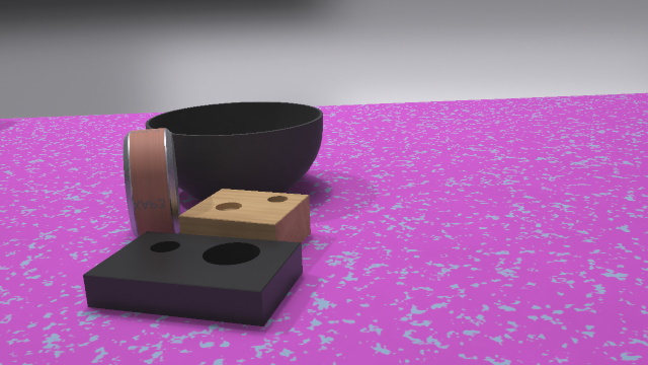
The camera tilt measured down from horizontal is 17 degrees.
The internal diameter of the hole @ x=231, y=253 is 3.7cm.
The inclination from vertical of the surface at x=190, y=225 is 0 degrees.
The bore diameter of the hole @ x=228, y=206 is 2.0cm.
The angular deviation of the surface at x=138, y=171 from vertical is 29 degrees.
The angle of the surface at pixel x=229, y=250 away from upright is 0 degrees.
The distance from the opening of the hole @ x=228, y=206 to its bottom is 0.5cm.
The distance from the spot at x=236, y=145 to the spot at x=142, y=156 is 9.1cm.
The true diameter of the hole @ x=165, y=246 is 2.0cm.
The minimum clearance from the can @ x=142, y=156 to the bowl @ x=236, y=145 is 0.8cm.
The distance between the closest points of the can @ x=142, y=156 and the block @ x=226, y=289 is 1.1cm.
